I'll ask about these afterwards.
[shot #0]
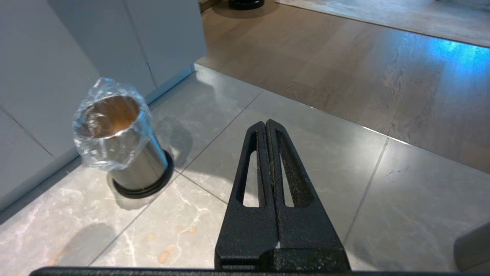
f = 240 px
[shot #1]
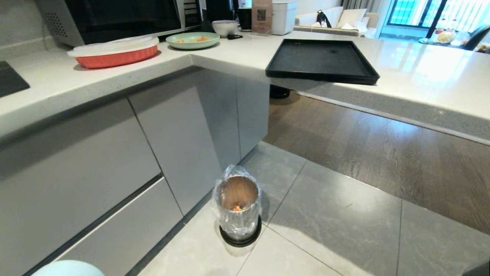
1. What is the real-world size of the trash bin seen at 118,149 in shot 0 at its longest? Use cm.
Maybe 37 cm.
